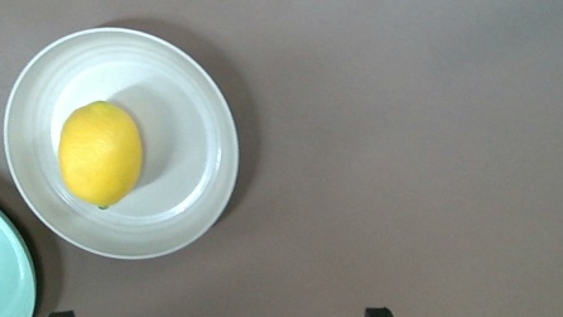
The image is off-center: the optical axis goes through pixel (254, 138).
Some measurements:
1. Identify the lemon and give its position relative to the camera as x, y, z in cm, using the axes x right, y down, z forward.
(-11.3, 1.0, 36.0)
